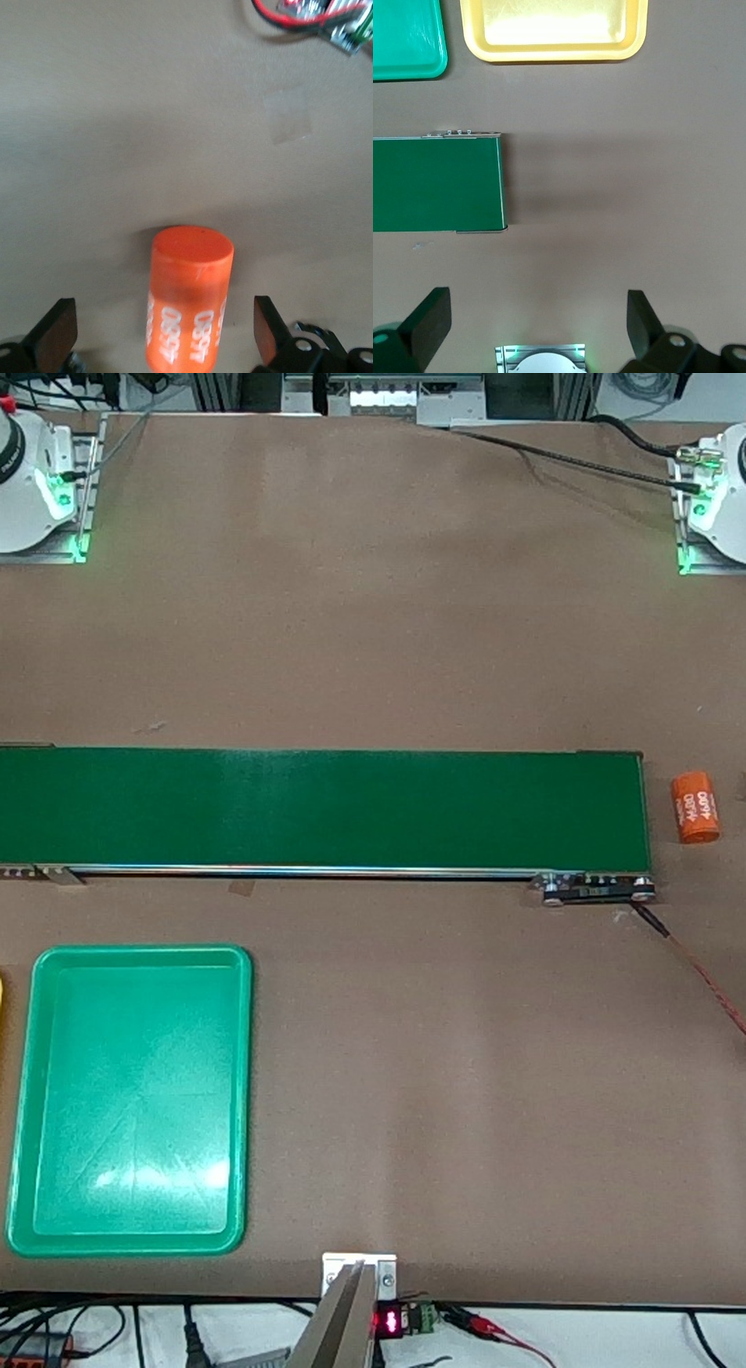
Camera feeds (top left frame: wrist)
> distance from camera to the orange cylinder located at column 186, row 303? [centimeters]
Maybe 15.9 centimeters.
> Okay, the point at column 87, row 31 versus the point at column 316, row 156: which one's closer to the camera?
The closer one is the point at column 87, row 31.
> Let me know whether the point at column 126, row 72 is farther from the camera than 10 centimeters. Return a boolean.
true
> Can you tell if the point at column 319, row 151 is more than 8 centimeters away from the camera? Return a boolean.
true
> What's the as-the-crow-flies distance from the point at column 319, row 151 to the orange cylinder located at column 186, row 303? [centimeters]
Estimated: 11.7 centimeters.
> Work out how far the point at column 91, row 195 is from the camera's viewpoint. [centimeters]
Roughly 18.2 centimeters.
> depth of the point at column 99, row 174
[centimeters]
Close to 17.8 centimeters.
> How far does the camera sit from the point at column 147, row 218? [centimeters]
Depth: 18.8 centimeters.
